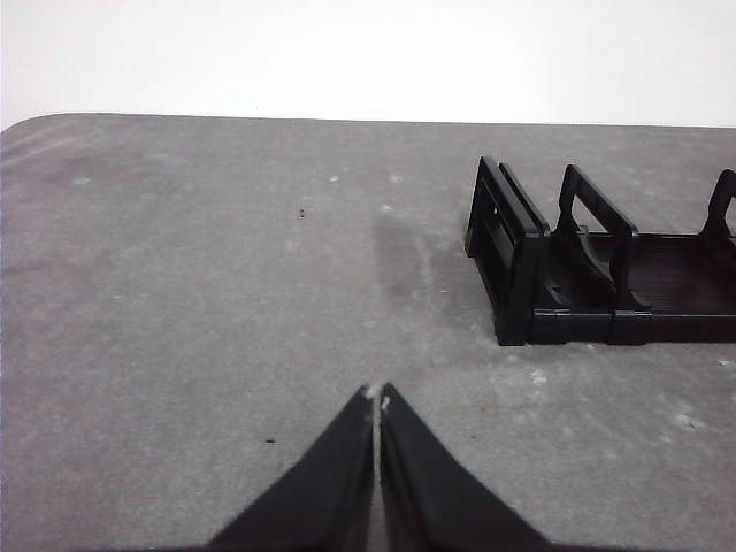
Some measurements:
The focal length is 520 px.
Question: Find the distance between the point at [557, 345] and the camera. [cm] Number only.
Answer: 32.4

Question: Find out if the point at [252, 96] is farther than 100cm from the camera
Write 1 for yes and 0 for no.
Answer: 0

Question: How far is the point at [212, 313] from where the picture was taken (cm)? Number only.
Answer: 33.6

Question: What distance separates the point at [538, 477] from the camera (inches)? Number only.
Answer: 9.6

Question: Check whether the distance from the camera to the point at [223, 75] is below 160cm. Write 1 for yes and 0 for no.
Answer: 1

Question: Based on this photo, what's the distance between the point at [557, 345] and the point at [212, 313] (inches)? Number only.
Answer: 8.6

